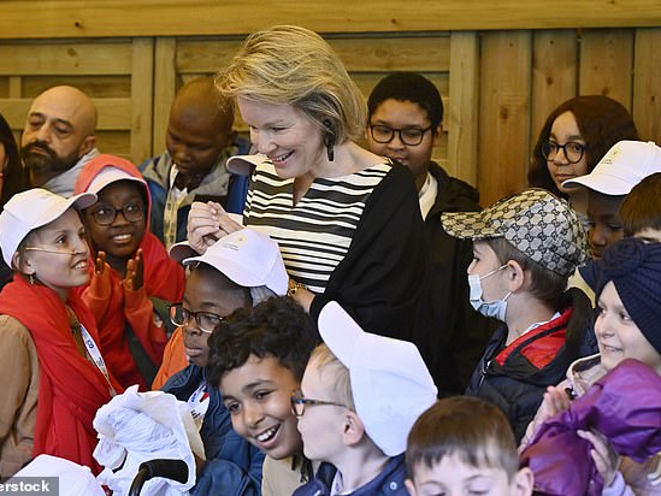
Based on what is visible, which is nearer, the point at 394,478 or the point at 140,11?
the point at 394,478

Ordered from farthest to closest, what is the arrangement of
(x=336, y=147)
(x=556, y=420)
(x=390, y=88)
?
(x=390, y=88), (x=336, y=147), (x=556, y=420)

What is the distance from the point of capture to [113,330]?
4.38 m

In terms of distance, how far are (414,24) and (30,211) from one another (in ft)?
6.21

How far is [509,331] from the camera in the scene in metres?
3.36

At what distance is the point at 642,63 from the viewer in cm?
481

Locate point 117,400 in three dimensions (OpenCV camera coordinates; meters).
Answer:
(-0.56, 0.40, 3.29)

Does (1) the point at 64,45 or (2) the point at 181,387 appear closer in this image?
(2) the point at 181,387

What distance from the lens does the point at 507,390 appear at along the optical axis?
10.1 ft

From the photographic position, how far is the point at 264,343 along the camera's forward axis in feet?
10.3

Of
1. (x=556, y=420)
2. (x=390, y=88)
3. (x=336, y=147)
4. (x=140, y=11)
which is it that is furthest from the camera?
(x=140, y=11)

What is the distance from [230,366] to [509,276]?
2.59 ft

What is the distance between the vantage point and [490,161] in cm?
508

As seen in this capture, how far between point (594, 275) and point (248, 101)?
1014 millimetres

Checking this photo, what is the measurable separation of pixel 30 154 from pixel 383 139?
5.31 ft

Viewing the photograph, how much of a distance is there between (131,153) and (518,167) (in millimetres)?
1778

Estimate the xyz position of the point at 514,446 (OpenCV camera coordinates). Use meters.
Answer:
(0.37, 0.39, 2.50)

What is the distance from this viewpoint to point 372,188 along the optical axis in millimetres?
3390

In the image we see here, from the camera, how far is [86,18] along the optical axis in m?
5.69

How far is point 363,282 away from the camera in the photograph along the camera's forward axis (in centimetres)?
333

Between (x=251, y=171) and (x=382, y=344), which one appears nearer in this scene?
(x=382, y=344)

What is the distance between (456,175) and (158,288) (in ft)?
4.25

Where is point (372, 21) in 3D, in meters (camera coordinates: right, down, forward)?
(0.17, -0.94, 5.19)
